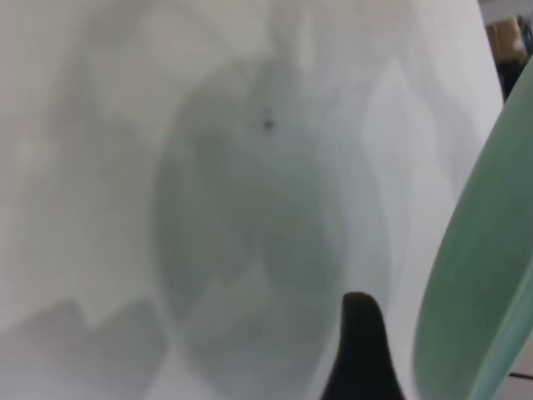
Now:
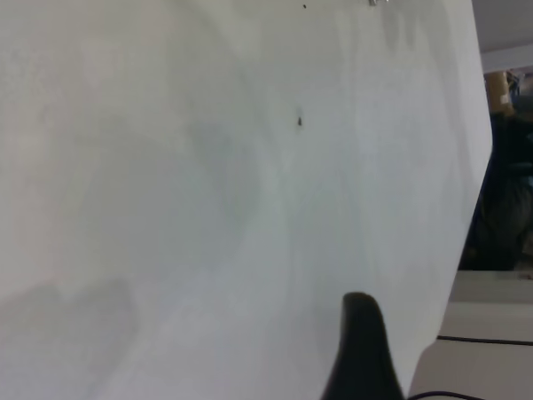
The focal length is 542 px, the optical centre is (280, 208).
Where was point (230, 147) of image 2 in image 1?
[182, 168]
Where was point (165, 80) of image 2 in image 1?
[87, 106]
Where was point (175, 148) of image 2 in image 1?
[109, 184]
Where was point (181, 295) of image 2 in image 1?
[135, 351]
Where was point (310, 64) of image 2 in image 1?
[277, 54]
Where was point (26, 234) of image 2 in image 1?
out of view
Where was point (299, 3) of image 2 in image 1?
out of view
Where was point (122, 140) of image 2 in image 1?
[35, 189]
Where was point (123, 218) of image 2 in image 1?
[47, 280]
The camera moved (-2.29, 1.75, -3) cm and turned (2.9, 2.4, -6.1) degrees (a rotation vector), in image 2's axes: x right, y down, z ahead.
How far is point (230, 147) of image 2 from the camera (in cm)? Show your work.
Same point in image 1: (182, 168)
Lens distortion: small
With the camera's turn undone = (182, 168) rotated by (-2.9, -2.4, 6.1) degrees = (162, 184)
Shift in x = 162 - 230 = -68 px
Pixels from centre = 162 - 280 = -118 px
Depth = (focal length × move right - pixels from centre × move ahead) / shift = (542 × (-2.29) - (-118) × (-3)) / (-68) = (-1241.18 - 354) / (-68) = -1595.18 / (-68) = 23.5 cm
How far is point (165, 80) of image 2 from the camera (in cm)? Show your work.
Same point in image 1: (87, 106)
Lens distortion: small
With the camera's turn undone = (87, 106) rotated by (-2.9, -2.4, 6.1) degrees = (74, 112)
Shift in x = 74 - 165 = -91 px
Pixels from centre = 74 - 280 = -206 px
Depth = (focal length × move right - pixels from centre × move ahead) / shift = (542 × (-2.29) - (-206) × (-3)) / (-91) = (-1241.18 - 618) / (-91) = -1859.18 / (-91) = 20.4 cm
